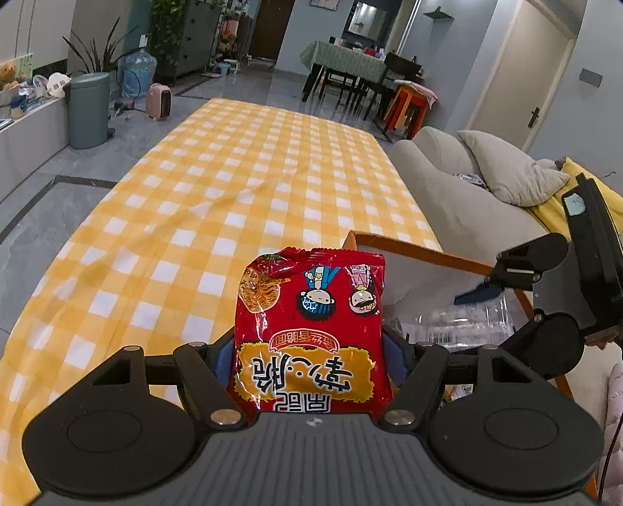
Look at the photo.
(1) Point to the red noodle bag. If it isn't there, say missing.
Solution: [312, 333]
